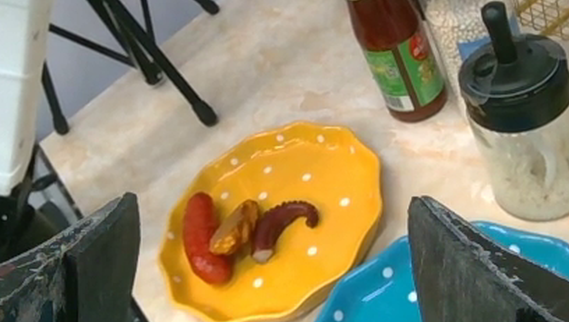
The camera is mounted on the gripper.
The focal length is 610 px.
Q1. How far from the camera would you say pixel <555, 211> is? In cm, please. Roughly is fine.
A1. ~39 cm

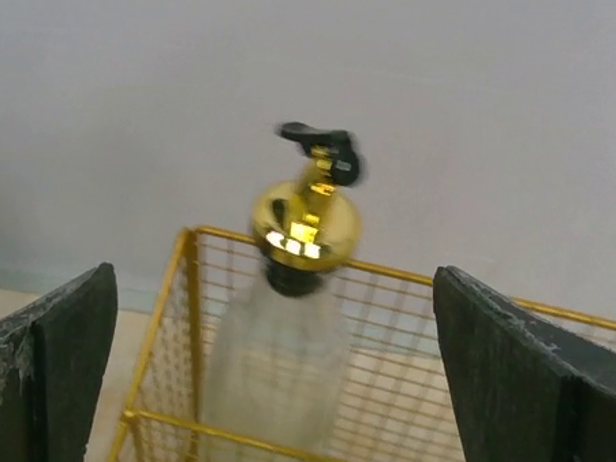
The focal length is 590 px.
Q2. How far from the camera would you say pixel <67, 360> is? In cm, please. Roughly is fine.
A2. ~11 cm

